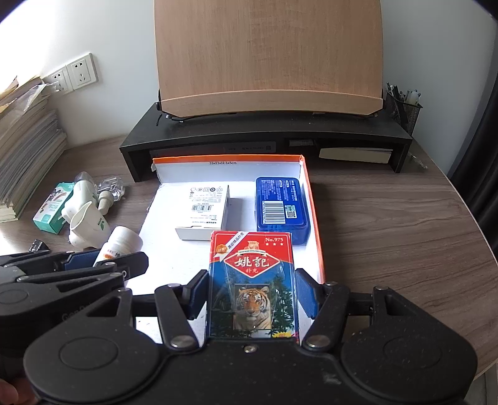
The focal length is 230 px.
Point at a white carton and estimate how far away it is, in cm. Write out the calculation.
Pixel: (204, 210)
Endpoints: (180, 209), (226, 213)
Apparent size = √((226 - 180)² + (213 - 209)²) = 46 px
Actual size ≈ 6.0 cm
Depth = focal length · actual size / apparent size = 230 · 6.0 / 46 = 30.0 cm
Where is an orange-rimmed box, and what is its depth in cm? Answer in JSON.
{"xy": [308, 199], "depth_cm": 26.8}
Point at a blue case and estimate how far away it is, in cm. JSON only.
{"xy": [281, 205], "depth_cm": 27.7}
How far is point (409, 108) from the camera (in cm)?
39.0
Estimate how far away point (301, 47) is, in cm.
29.5
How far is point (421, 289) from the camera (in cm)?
22.4
